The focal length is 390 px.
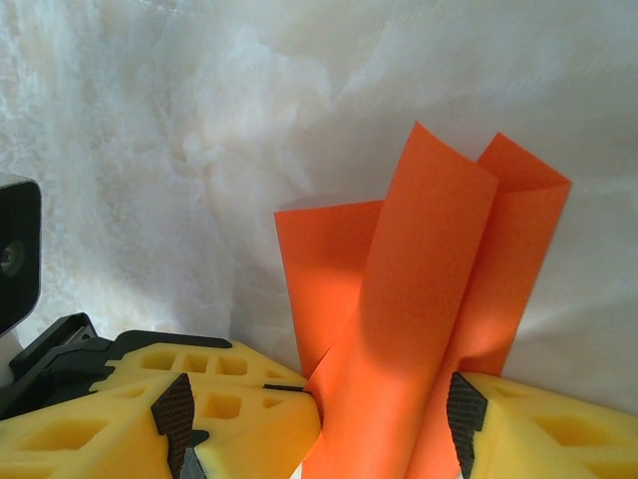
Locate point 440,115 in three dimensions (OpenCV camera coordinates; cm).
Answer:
(2.6, -2.8, 8.4)

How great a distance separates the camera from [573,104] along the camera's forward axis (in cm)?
6.8

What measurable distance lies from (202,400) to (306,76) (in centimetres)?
9.6

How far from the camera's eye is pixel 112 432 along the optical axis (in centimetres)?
6.5

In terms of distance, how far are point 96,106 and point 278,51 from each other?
149 mm

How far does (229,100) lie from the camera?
132mm

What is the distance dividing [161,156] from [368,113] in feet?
0.365

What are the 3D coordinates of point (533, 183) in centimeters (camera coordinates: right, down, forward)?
(4.1, -1.2, 7.4)

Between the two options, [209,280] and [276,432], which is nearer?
[276,432]

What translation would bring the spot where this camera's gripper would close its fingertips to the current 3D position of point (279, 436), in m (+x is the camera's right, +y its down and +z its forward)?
(-0.012, 0.020, 0.018)

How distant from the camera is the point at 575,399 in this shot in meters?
0.075

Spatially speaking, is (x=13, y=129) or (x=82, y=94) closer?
(x=82, y=94)

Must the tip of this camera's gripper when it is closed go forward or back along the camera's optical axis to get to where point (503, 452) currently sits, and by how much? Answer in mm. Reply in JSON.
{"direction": "back", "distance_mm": 26}

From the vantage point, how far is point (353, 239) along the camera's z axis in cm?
10.6

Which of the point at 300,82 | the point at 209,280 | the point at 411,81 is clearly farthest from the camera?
the point at 209,280

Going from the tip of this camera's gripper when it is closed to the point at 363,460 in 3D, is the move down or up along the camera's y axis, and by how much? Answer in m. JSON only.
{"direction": "down", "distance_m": 0.023}

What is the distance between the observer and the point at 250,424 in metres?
0.106

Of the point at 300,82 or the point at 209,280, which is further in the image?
the point at 209,280

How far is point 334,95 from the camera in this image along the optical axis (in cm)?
10.2

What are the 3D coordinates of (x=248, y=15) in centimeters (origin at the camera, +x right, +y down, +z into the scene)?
(-2.1, -6.9, 11.8)

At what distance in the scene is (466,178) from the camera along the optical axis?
0.077 metres

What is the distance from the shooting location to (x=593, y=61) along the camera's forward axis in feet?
0.213

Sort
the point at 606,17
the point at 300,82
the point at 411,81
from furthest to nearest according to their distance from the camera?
the point at 300,82 > the point at 411,81 > the point at 606,17

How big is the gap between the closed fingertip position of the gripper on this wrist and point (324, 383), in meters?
0.028

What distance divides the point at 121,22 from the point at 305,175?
131mm

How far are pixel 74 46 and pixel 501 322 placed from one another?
0.255m

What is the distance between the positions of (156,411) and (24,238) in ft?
0.240
